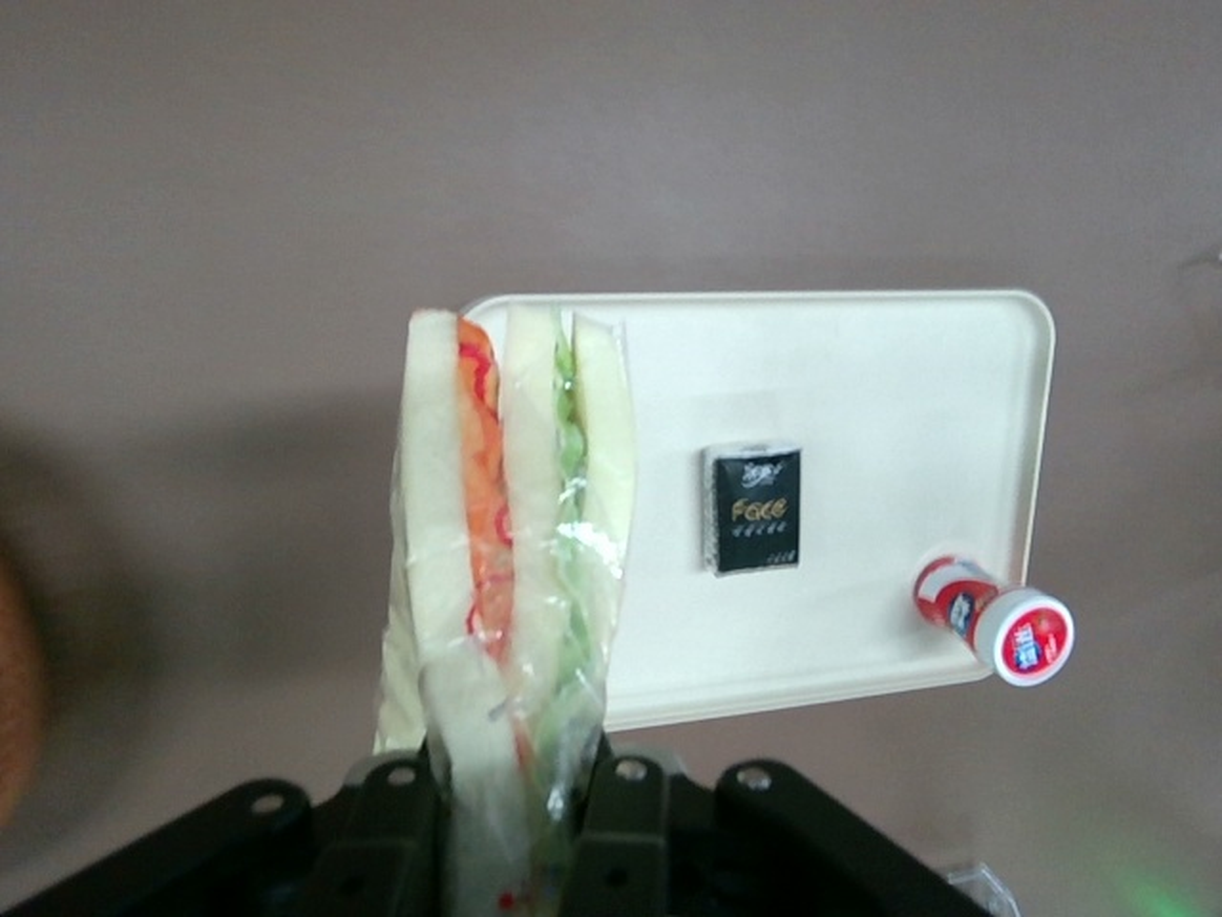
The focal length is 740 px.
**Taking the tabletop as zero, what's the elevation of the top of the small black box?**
Its top is 2.0 centimeters up.

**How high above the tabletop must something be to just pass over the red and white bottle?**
It reaches 7.8 centimeters.

